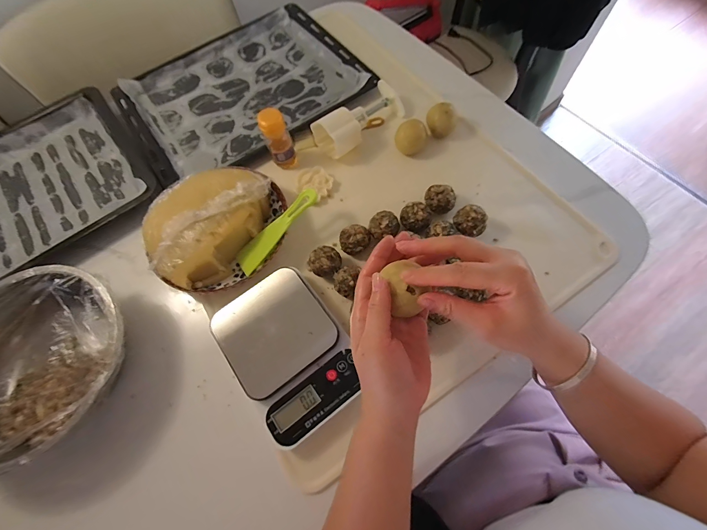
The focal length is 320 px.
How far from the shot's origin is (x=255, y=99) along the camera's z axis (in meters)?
0.56

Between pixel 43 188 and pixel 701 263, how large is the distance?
5.602 feet

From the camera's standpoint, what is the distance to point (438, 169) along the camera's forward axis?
0.49 m

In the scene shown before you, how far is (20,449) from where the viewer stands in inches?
12.99

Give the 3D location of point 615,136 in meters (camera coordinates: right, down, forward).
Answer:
(1.085, -0.533, 1.338)

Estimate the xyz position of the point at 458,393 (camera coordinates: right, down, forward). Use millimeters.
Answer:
(117, 143, 360)

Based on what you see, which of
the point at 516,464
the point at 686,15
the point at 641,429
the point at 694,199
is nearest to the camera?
the point at 641,429

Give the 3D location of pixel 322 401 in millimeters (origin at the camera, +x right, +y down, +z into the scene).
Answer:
(-34, 150, 355)

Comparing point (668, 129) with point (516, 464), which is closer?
point (516, 464)

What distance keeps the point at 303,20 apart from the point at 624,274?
0.68 metres

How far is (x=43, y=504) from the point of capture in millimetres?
332

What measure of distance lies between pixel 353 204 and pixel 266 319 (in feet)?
0.68

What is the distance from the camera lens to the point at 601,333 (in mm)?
1065

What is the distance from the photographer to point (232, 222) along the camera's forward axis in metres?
0.41

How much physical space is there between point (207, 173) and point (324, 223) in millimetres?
170

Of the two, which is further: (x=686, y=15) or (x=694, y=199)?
(x=686, y=15)

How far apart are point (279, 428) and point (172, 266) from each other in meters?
0.23

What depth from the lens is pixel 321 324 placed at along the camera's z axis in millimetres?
374

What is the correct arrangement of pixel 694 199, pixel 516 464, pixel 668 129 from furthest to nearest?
pixel 668 129, pixel 694 199, pixel 516 464

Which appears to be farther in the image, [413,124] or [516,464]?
[413,124]

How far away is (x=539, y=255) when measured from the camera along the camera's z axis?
424 millimetres

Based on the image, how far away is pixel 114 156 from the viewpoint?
53.0 centimetres

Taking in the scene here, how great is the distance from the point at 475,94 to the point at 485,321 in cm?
43.9
